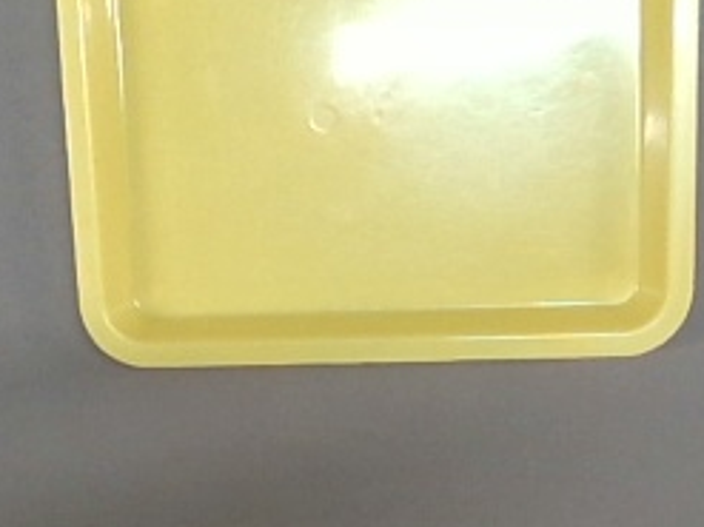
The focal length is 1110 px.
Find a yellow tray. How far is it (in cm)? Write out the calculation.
Location: (380, 86)
Opposite edges: (68, 112), (694, 96)
Apparent span = √((694 - 68)² + (112 - 96)²) = 626 px
Real span ≈ 33.3 cm
Depth = focal length × real span / apparent span = 1110 × 33.3 / 626 = 59.0 cm
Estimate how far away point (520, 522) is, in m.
0.642
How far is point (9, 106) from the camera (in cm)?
61.7
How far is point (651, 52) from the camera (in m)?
0.588
